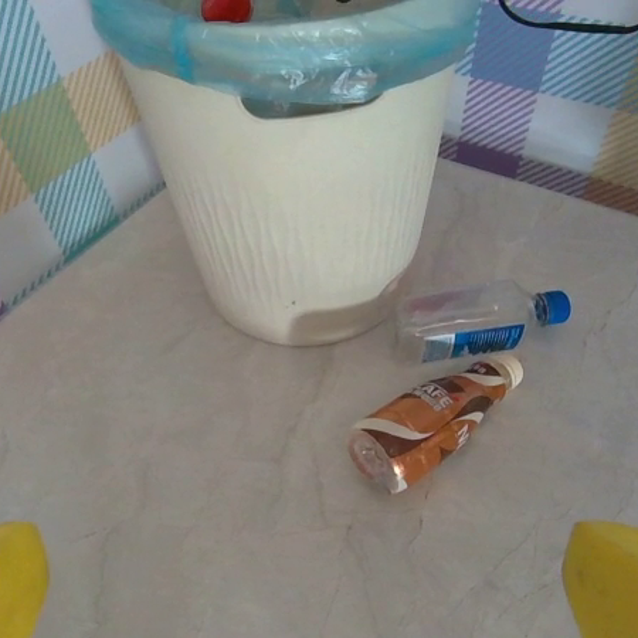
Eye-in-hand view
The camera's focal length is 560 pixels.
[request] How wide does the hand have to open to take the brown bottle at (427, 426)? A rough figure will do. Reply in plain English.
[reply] 54 millimeters or so.
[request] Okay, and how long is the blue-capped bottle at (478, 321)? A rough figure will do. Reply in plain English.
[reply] Approximately 160 millimeters.
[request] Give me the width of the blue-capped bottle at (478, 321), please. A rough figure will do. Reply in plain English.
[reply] Something like 63 millimeters.
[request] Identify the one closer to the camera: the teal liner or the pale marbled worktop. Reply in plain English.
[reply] It looks like the teal liner is nearer.
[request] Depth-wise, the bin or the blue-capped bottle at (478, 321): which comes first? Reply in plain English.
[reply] I'd say the bin.
